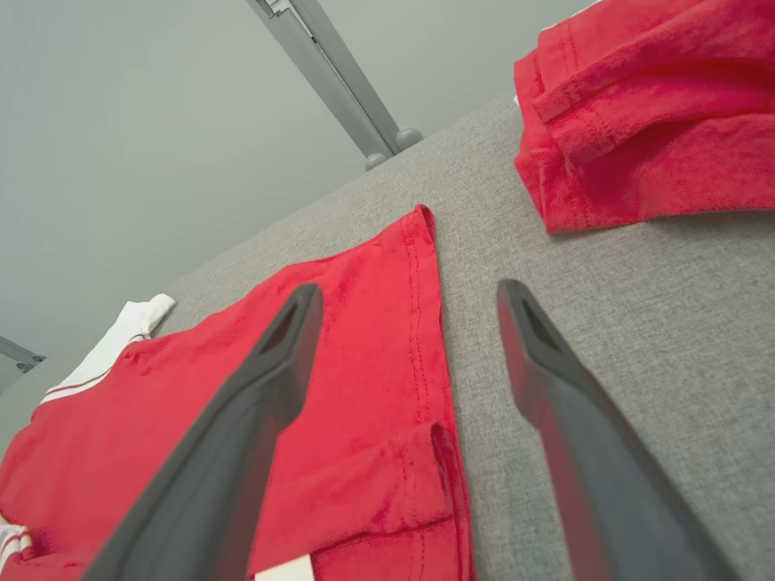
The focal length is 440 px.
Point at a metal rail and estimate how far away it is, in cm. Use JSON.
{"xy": [322, 56], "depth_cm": 58.7}
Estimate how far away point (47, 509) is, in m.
0.278
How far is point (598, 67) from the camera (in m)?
0.163
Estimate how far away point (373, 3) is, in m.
0.554
